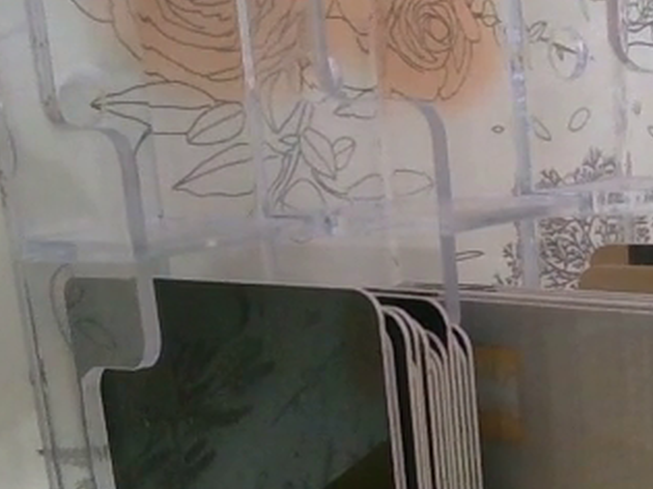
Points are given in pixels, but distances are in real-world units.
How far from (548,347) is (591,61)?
4.34 inches

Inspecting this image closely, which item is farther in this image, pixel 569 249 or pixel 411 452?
pixel 569 249

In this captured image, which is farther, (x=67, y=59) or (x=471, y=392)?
(x=67, y=59)

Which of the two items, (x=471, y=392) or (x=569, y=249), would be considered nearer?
(x=471, y=392)

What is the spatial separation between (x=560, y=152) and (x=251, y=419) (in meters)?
0.10

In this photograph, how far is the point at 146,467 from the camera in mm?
109

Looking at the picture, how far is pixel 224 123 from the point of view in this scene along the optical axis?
128mm

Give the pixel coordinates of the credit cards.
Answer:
[645,434]

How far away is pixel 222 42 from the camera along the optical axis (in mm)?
127

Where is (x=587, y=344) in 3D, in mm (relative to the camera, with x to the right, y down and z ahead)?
(27, 10, 81)

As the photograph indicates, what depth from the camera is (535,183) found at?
16.7cm

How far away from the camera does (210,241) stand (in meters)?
0.13

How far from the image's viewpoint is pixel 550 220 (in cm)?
17.0

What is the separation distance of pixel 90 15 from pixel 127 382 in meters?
0.05

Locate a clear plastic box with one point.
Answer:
(417, 40)

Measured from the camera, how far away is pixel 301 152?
135 millimetres

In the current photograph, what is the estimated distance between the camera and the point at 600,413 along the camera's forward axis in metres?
0.08

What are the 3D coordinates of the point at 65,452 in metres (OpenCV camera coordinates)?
(-0.037, 0.030, 0.116)

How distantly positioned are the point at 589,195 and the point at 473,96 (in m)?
0.04
